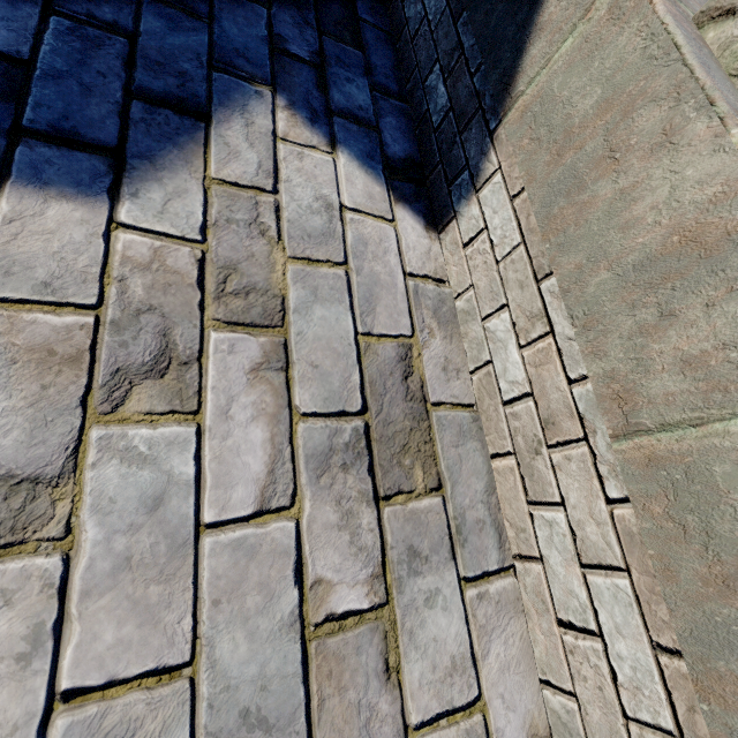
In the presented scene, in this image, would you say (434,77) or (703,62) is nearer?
(703,62)

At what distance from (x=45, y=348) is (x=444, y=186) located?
1787mm

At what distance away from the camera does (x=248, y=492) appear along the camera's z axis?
1.11m

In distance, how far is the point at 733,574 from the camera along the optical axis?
0.85 m

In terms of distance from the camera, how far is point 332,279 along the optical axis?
152cm

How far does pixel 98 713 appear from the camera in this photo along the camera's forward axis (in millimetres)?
820

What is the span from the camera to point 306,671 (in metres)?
1.01

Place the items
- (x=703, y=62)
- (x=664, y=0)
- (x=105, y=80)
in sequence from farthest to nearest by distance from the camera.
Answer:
(x=105, y=80) > (x=664, y=0) > (x=703, y=62)

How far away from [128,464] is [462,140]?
192 cm

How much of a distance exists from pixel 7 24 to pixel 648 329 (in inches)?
92.6

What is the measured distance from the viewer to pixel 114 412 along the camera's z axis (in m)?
1.05

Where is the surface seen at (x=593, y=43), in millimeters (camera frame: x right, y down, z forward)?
(730, -1060, 1201)

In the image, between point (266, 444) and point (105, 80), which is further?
point (105, 80)

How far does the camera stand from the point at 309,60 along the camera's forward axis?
2002 mm

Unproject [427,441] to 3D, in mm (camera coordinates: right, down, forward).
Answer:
(232, 287, 1470)

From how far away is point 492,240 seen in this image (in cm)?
158

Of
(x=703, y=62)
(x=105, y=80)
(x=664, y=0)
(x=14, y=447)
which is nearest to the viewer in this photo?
(x=14, y=447)

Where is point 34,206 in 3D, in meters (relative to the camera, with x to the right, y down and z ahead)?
(-1.02, -0.50, 1.13)

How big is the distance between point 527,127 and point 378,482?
1463mm

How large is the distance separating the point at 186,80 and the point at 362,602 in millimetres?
2105

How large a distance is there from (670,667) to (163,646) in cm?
130

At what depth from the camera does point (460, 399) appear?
1604 millimetres
